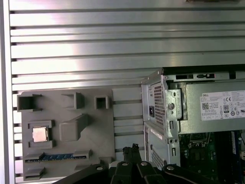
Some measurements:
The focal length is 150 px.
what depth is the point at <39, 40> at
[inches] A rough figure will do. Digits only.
15
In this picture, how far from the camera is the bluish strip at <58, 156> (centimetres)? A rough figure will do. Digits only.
35
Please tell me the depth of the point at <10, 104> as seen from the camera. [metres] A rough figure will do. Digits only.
0.37
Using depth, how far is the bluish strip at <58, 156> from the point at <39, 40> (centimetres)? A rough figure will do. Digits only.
29
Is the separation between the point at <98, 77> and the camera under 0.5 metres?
Yep
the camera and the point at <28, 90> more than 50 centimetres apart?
Nope
